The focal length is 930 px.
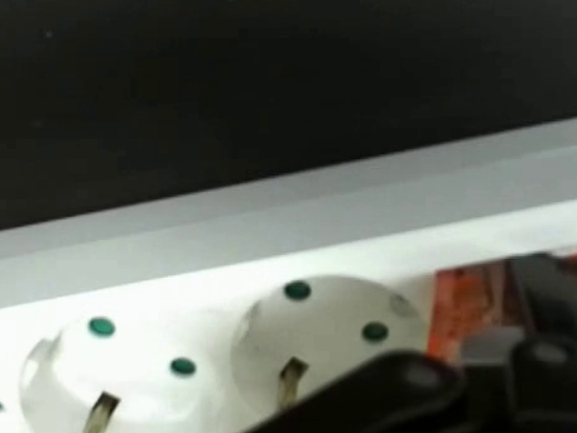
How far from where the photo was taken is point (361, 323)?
191mm

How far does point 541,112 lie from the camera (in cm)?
19.1

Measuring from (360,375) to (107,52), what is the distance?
0.101 m

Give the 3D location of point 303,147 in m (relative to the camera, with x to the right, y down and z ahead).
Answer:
(0.004, -0.015, 0.199)

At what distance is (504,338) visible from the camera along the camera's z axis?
143mm

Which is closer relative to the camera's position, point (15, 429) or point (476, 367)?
point (476, 367)

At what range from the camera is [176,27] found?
0.621ft

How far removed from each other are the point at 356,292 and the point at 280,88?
4.5cm

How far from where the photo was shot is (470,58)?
18.7 cm

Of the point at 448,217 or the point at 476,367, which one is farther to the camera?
the point at 448,217

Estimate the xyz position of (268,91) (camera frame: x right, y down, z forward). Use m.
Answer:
(-0.004, -0.026, 0.194)

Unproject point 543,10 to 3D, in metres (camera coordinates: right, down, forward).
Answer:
(0.051, -0.041, 0.181)

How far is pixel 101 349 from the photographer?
205 millimetres

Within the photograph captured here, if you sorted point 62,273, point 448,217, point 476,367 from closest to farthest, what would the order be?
1. point 476,367
2. point 448,217
3. point 62,273

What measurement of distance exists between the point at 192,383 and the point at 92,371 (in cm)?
2.2

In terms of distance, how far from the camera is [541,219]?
16.4 centimetres

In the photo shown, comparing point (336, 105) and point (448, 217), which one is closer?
point (448, 217)

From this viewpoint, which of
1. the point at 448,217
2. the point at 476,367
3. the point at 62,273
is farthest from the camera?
the point at 62,273

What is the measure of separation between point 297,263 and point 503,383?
0.184 feet

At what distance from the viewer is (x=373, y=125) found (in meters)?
0.196

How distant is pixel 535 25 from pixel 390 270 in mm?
59

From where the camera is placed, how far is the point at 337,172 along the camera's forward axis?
0.196m

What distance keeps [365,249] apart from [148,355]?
0.060 metres
